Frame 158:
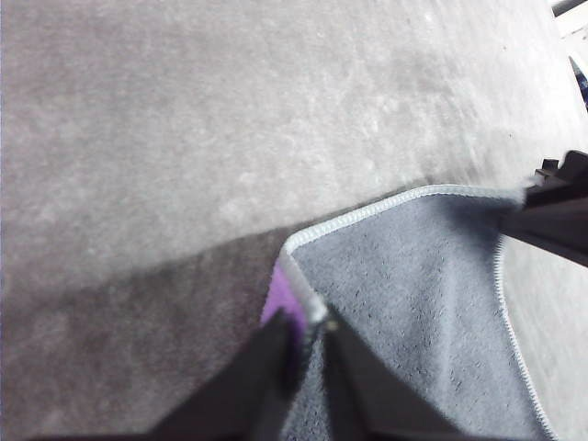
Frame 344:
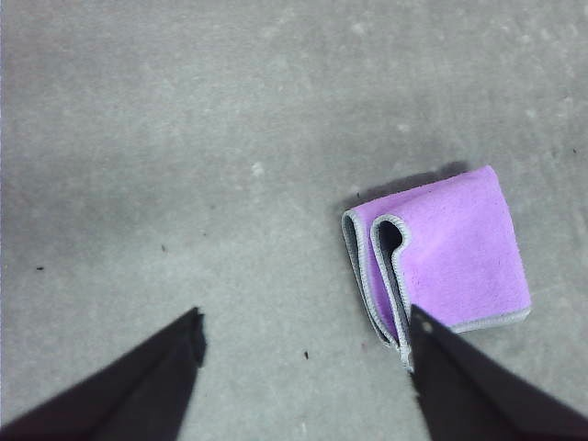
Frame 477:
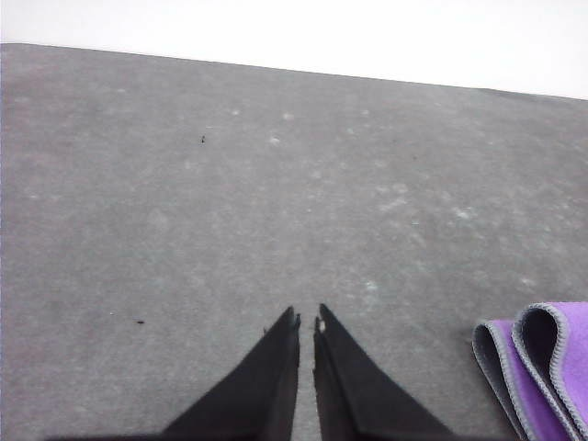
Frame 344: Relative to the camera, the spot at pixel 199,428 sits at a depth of 27.7 cm.
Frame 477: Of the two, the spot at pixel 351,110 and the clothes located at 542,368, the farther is the spot at pixel 351,110.
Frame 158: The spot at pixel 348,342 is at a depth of 9.9 cm.
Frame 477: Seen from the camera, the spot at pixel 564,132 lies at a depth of 62.1 cm.
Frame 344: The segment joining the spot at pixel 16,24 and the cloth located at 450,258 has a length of 34.7 cm.
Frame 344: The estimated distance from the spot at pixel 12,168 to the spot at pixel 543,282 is 41.4 cm.
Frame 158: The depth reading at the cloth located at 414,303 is 22.8 cm.
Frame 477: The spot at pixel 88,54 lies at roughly 62.9 cm from the camera.
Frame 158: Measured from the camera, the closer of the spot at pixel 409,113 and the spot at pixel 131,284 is the spot at pixel 131,284.
